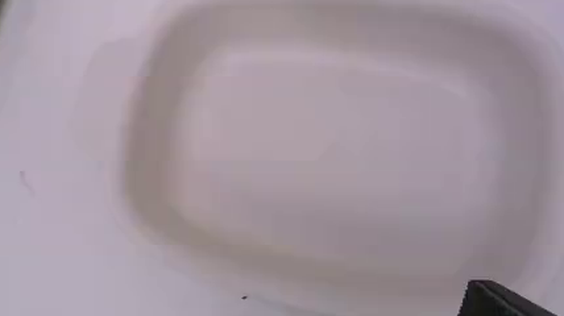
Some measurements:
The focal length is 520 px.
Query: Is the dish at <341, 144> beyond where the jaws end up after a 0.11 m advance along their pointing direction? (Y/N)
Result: Y.
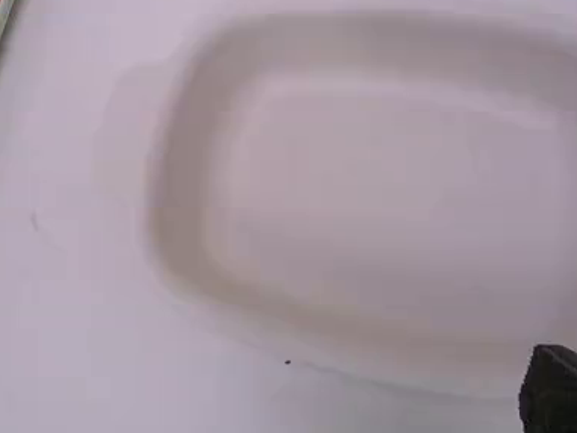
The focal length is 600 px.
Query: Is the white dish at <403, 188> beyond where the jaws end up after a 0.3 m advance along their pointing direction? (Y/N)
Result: N.
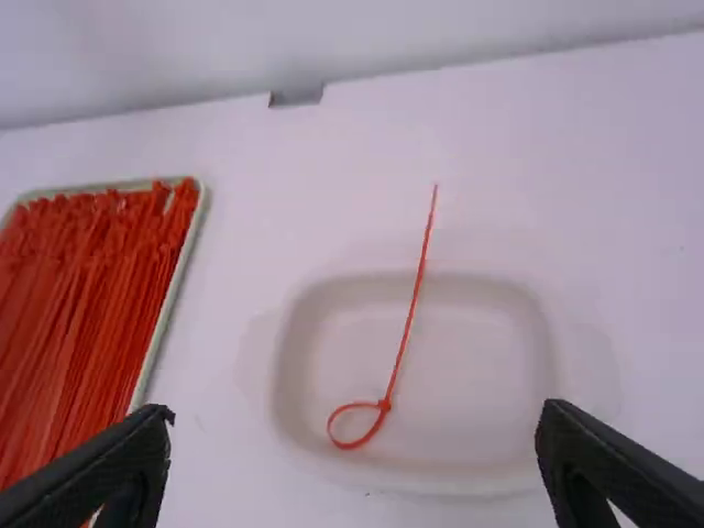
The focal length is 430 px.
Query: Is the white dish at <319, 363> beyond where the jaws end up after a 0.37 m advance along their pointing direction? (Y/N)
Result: N.
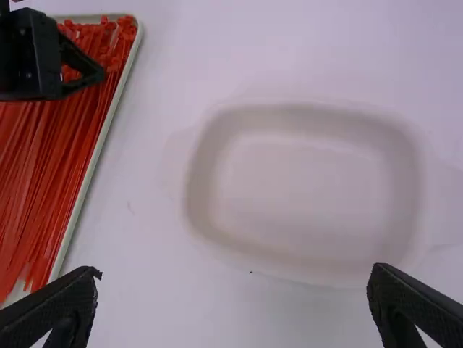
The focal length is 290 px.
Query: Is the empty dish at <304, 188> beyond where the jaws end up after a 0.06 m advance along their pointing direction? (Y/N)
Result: Y.
